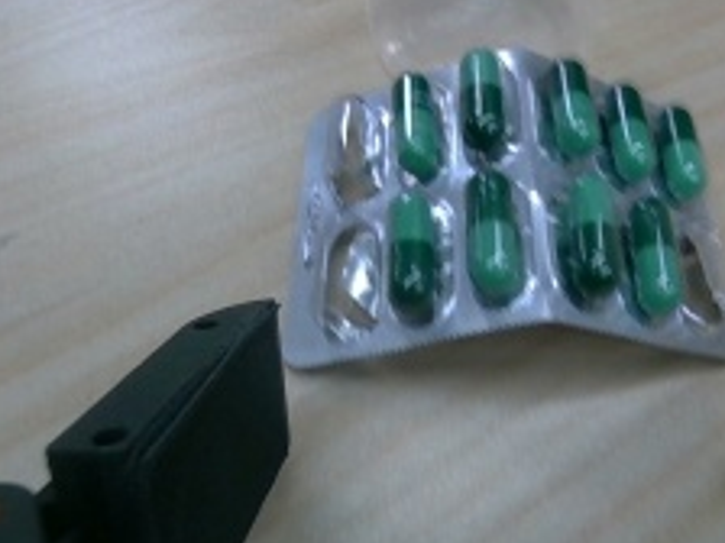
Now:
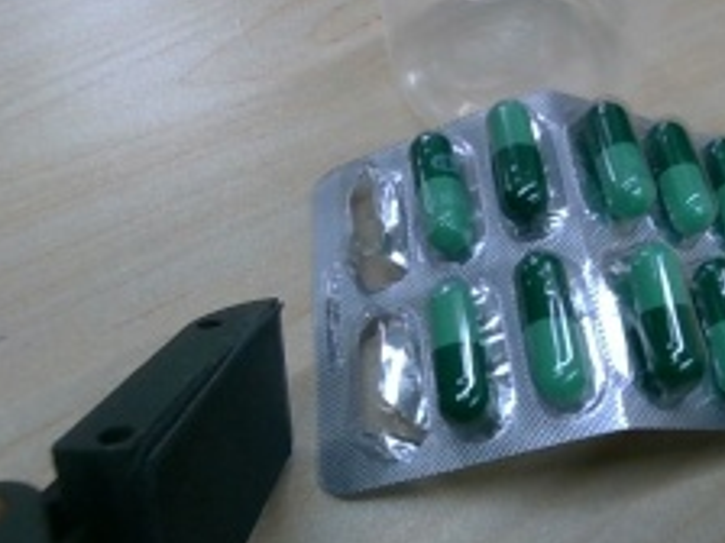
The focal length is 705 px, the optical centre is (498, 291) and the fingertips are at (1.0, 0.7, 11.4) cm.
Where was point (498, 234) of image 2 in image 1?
[459, 161]
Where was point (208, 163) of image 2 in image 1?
[205, 98]
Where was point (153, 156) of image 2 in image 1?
[154, 91]
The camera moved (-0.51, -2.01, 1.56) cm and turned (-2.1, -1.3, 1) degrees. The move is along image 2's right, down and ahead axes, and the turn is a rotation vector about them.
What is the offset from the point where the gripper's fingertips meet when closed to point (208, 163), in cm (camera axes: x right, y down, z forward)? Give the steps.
Same point in image 1: (205, 98)
Lens distortion: small
With the camera's turn undone = (205, 98) rotated by (2.1, 1.3, -1) degrees = (217, 77)
Shift in y = 77 - 163 = -86 px
Pixels from centre = 77 - 291 = -214 px
Depth = (focal length * move down - pixels from centre * move ahead) / shift = (705 * (-2.01) - (-214) * 1.56) / (-86) = (-1417.05 - (-333.84)) / (-86) = -1083.21 / (-86) = 12.6 cm
Right of the camera = (x - centre x) * depth / focal length = (208 - 498) * 12.6 / 705 = -5.2 cm
Down from the camera = (y - centre y) * depth / focal length = (163 - 291) * 12.6 / 705 = -2.3 cm
From the fingertips = (right, down, depth) - fingertips = (-5.2, -2.3, 12.6) - (1.0, 0.7, 11.4) = (-6.2, -3.0, 1.2) cm
Between the fingers? no
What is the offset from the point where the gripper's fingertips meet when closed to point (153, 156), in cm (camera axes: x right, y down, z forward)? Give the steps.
Same point in image 1: (154, 91)
Lens distortion: small
With the camera's turn undone = (154, 91) rotated by (2.1, 1.3, -1) degrees = (166, 71)
Shift in y = 71 - 156 = -85 px
Pixels from centre = 71 - 291 = -220 px
Depth = (focal length * move down - pixels from centre * move ahead) / shift = (705 * (-2.01) - (-220) * 1.56) / (-85) = (-1417.05 - (-343.2)) / (-85) = -1073.85 / (-85) = 12.6 cm
Right of the camera = (x - centre x) * depth / focal length = (153 - 498) * 12.6 / 705 = -6.2 cm
Down from the camera = (y - centre y) * depth / focal length = (156 - 291) * 12.6 / 705 = -2.4 cm
From the fingertips = (right, down, depth) - fingertips = (-6.2, -2.4, 12.6) - (1.0, 0.7, 11.4) = (-7.2, -3.1, 1.2) cm
Between the fingers? no
